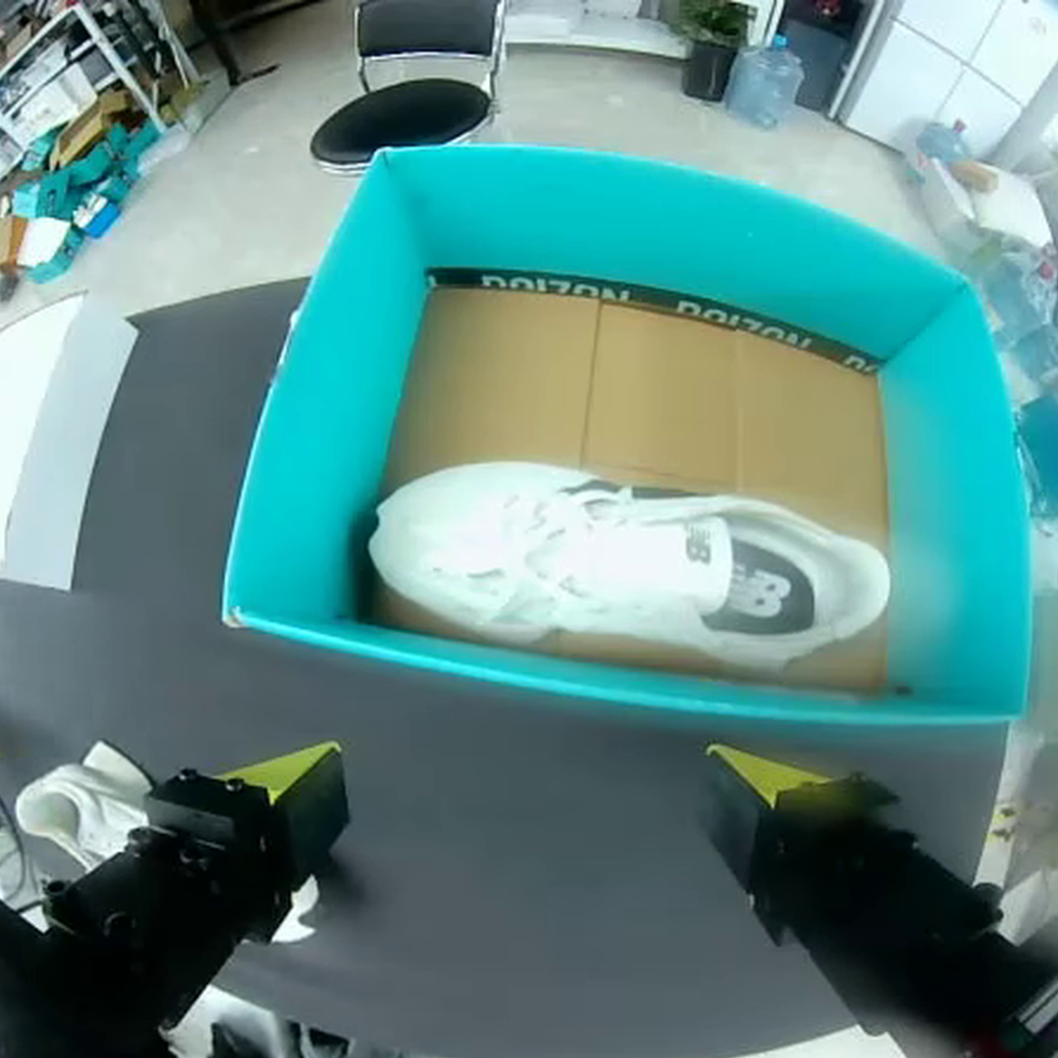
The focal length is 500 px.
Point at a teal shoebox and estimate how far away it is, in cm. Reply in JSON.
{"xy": [434, 214], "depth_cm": 27.2}
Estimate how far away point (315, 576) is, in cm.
25.8
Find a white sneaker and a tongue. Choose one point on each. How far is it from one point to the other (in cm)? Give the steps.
White sneaker: pixel (517, 550), depth ≈ 24.1 cm
Tongue: pixel (680, 557), depth ≈ 22.5 cm
Difference in the image plane ≈ 7.6 cm
Depth difference = 24.1 − 22.5 = 1.6 cm
Distance = √(difference in the image plane² + depth difference²) = √(7.6² + 1.6²) = 7.8 cm
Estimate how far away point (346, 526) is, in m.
0.29
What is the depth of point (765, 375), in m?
0.34
